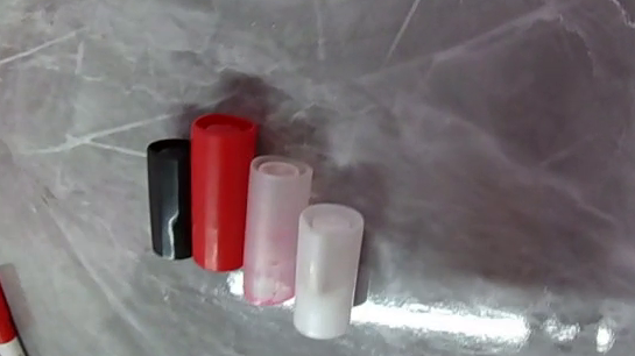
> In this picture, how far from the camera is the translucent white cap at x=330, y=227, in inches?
4.4 in
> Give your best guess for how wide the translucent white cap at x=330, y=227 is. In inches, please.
0.6 in
